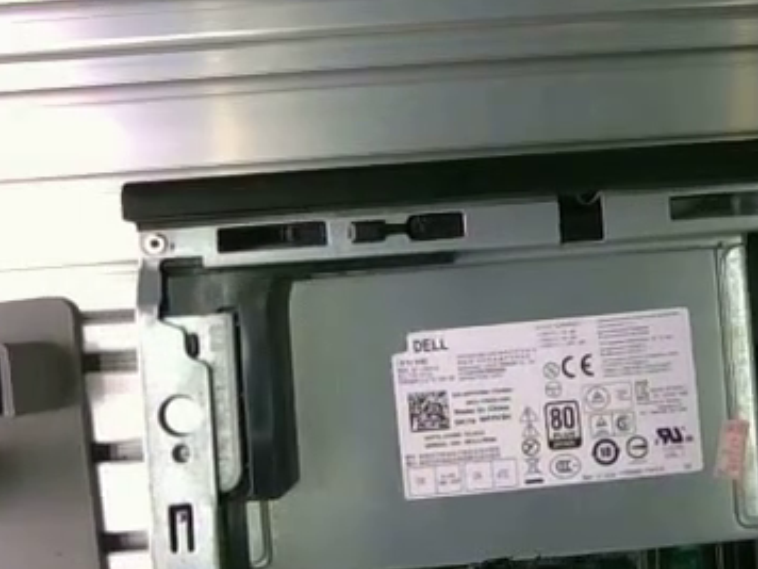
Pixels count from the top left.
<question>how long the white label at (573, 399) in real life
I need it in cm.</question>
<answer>7.7 centimeters</answer>
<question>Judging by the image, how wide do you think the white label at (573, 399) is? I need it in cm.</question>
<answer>4.1 centimeters</answer>
